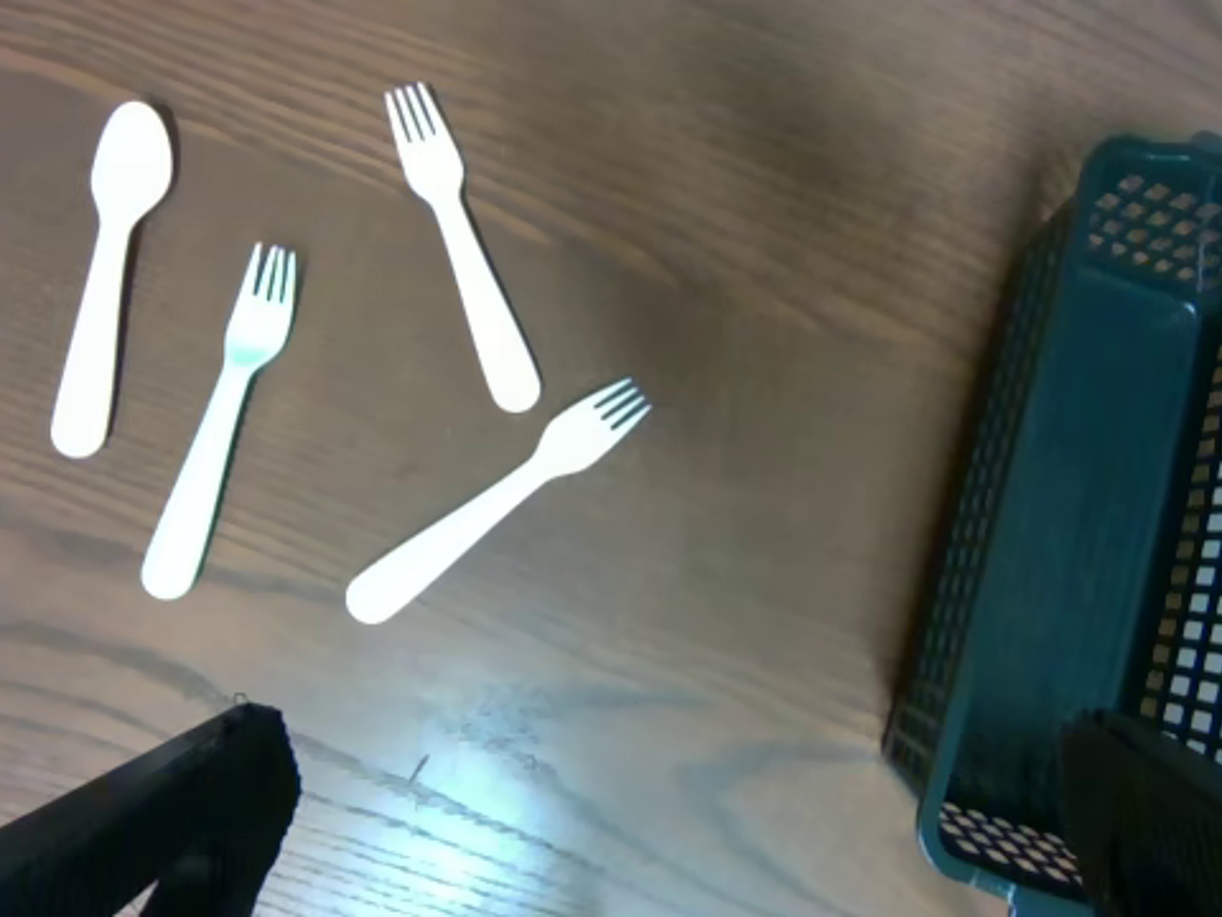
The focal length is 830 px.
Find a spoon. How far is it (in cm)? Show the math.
Position in the image: (133, 166)
Edge pixels: (61, 452), (148, 109)
Apparent size = sqrt((148 - 61)**2 + (452 - 109)**2) = 354 px
Actual size ~ 16.1 cm
Distance = focal length * actual size / apparent size = 830 * 16.1 / 354 = 37.7 cm
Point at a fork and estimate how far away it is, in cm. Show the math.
Position in the image: (602, 419)
Edge pixels: (349, 611), (639, 391)
Apparent size = sqrt((639 - 349)**2 + (611 - 391)**2) = 364 px
Actual size ~ 16.2 cm
Distance = focal length * actual size / apparent size = 830 * 16.2 / 364 = 36.9 cm
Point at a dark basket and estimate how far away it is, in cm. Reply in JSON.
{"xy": [1123, 594], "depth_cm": 39.4}
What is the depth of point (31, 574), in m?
0.355
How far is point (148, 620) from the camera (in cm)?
35.7
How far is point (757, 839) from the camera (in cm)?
36.8
